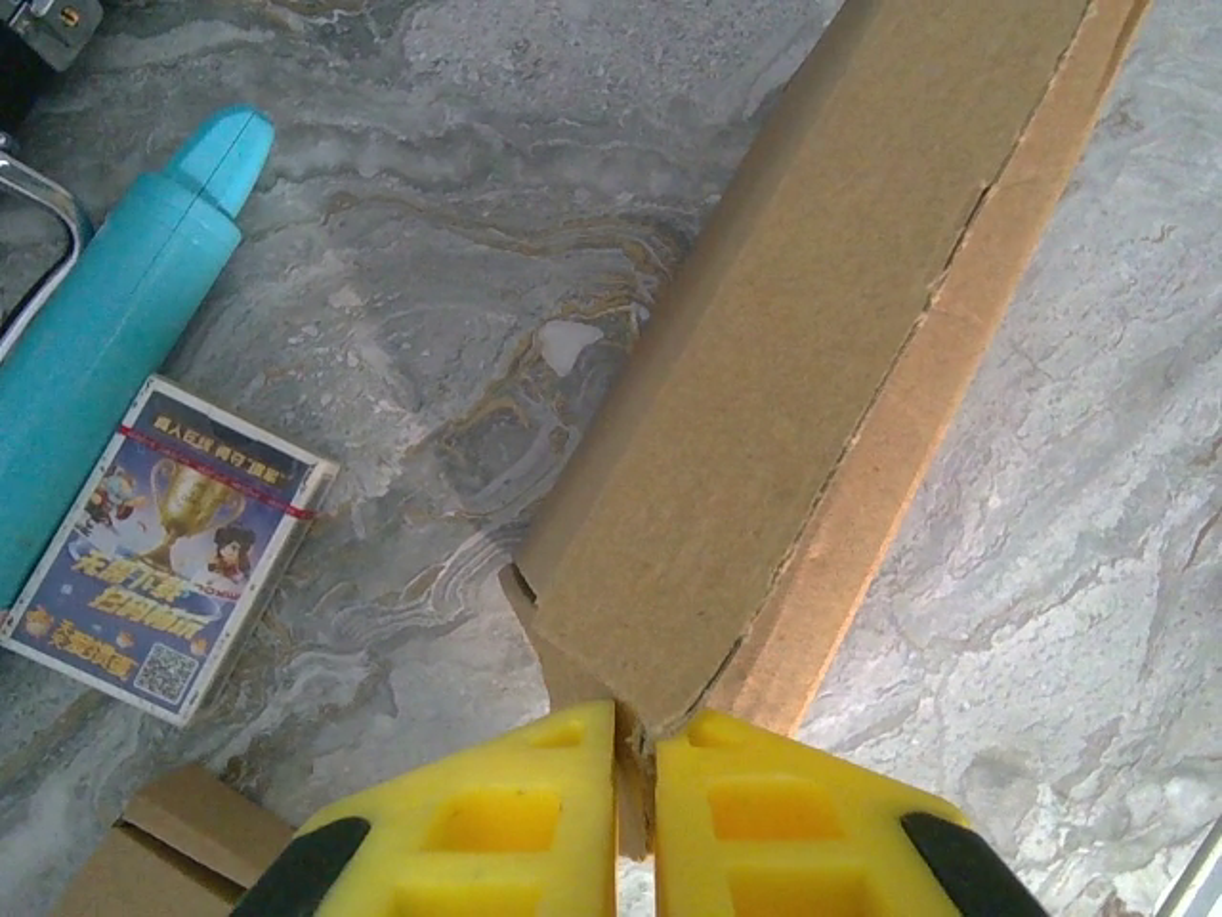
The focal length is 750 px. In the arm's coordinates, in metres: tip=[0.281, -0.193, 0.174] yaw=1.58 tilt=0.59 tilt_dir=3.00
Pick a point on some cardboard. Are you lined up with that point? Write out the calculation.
Cardboard: at (701, 553)
Where the gripper would land: (583, 627)
Gap right in the picture: about 0.008 m
Gap up in the picture: about 0.024 m
Picture right, in the arm's axes = (cos(yaw), sin(yaw)) = (cos(1.58), sin(1.58)) = (-0.009, 1.000)
Picture up, in the arm's axes = (-sin(yaw), cos(yaw)) = (-1.000, -0.009)
Move = gap right * picture right + gap up * picture up = 0.008 * (-0.009, 1.000) + 0.024 * (-1.000, -0.009) = (-0.024, 0.008) m
Target = tip + move = (0.281, -0.193) + (-0.024, 0.008) = (0.257, -0.185) m
Length of the move = sqrt((-0.024)^2 + 0.008^2) = 0.025 m
Lined up (within 0.02 m)? 0.025 >= 0.02, so no
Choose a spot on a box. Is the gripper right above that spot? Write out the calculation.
Box: at (159, 568)
Where the gripper would land: (583, 627)
Gap right in the picture: about -0.127 m
Gap up in the picture: about 0.020 m
Picture right, in the arm's axes = (cos(yaw), sin(yaw)) = (cos(1.58), sin(1.58)) = (-0.009, 1.000)
Picture up, in the arm's axes = (-sin(yaw), cos(yaw)) = (-1.000, -0.009)
Move = gap right * picture right + gap up * picture up = -0.127 * (-0.009, 1.000) + 0.020 * (-1.000, -0.009) = (-0.019, -0.127) m
Target = tip + move = (0.281, -0.193) + (-0.019, -0.127) = (0.262, -0.320) m
Length of the move = sqrt((-0.019)^2 + (-0.127)^2) = 0.128 m
Lined up (within 0.02 m)? 0.128 >= 0.02, so no
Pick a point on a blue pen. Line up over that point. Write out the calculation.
Blue pen: at (79, 358)
Where the gripper would land: (583, 627)
Gap right in the picture: about -0.146 m
Gap up in the picture: about 0.079 m
Picture right, in the arm's axes = (cos(yaw), sin(yaw)) = (cos(1.58), sin(1.58)) = (-0.009, 1.000)
Picture up, in the arm's axes = (-sin(yaw), cos(yaw)) = (-1.000, -0.009)
Move = gap right * picture right + gap up * picture up = -0.146 * (-0.009, 1.000) + 0.079 * (-1.000, -0.009) = (-0.078, -0.147) m
Target = tip + move = (0.281, -0.193) + (-0.078, -0.147) = (0.203, -0.340) m
Length of the move = sqrt((-0.078)^2 + (-0.147)^2) = 0.166 m
Lined up already (within 0.02 m)? 0.166 >= 0.02, so no
